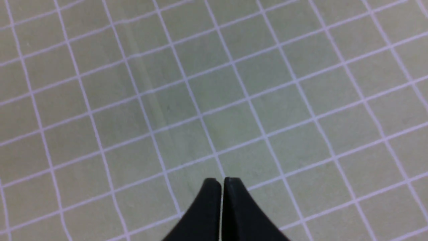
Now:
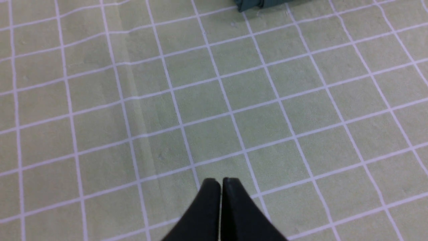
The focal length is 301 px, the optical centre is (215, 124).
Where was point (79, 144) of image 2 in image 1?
[91, 103]
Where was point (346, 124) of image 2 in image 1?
[346, 62]
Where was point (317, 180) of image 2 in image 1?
[318, 119]
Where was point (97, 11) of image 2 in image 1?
out of view
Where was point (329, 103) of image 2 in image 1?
[329, 42]
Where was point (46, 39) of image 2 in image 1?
[42, 3]
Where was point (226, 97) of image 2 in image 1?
[227, 45]
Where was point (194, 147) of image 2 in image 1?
[200, 97]
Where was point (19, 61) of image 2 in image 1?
[19, 28]
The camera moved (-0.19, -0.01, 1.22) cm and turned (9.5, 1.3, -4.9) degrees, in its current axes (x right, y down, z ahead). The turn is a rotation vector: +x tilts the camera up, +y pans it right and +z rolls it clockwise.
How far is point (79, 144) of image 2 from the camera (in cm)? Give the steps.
Match in image 1: (91, 103)
Lens distortion: small
Corrected for the turn = (91, 103) rotated by (-9.5, -1.3, 4.9) degrees = (83, 142)
Shift in x = 83 - 79 = 4 px, too small to triangulate
Depth by eye ≈ 26.6 cm
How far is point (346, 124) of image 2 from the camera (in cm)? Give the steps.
Match in image 1: (346, 62)
Lens distortion: small
Corrected for the turn = (346, 62) rotated by (-9.5, -1.3, 4.9) degrees = (338, 124)
Shift in x = 338 - 346 = -8 px, too small to triangulate
Depth by eye ≈ 27.7 cm
